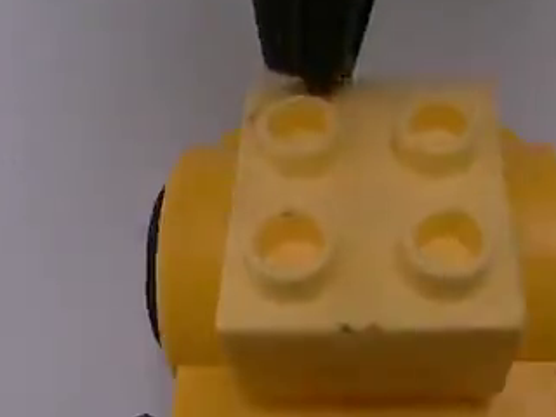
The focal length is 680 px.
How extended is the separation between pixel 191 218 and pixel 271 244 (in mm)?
17

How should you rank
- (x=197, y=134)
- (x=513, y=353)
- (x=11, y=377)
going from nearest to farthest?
(x=513, y=353)
(x=11, y=377)
(x=197, y=134)

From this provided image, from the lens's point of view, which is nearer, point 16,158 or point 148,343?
point 148,343

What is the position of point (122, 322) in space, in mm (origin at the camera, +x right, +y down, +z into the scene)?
(-26, 19, 120)

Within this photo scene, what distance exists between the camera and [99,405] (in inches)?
4.42

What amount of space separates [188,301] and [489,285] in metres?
0.038

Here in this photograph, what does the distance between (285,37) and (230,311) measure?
3.3 cm

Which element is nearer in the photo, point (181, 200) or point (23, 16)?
point (181, 200)

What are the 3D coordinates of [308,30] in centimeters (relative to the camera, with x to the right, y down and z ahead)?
(0.4, -2.1, 8.0)

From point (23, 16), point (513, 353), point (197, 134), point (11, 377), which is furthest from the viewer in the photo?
point (23, 16)

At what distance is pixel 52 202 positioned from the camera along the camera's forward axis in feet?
0.443

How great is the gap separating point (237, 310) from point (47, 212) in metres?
0.074

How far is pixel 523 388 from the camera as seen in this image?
81 millimetres

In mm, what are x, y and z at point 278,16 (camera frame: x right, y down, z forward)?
(0, -22, 79)

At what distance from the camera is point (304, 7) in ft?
0.257

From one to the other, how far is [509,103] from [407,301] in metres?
0.084

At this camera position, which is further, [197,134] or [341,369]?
[197,134]

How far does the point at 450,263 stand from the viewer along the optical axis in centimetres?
7.0

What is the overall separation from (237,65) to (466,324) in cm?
9.8

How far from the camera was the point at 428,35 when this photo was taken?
15.1 centimetres

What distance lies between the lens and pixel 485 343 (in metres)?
0.069

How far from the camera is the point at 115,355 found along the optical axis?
11.7 cm

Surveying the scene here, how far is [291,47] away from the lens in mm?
81
